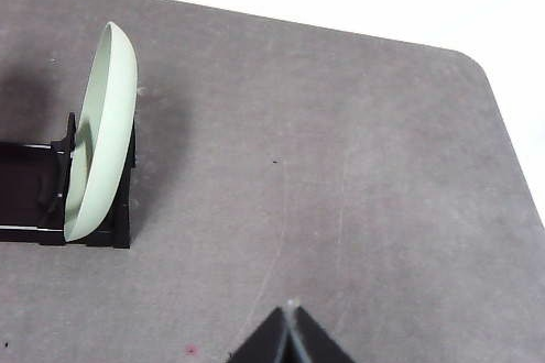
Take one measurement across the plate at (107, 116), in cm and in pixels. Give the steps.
Real size ≈ 17.0 cm
Opposite edges: (82, 236), (123, 32)
Apparent size = √((123 − 82)² + (236 − 32)²) = 208 px
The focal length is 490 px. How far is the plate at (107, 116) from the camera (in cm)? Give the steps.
Distance = focal length × real size ÷ apparent size = 490 × 17.0 ÷ 208 = 40.0 cm
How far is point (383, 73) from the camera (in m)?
0.79
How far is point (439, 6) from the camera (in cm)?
77.6
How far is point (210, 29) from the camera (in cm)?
73.7
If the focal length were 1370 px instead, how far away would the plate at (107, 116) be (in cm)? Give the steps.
Distance = focal length × real size ÷ apparent size = 1370 × 17.0 ÷ 208 = 112.0 cm
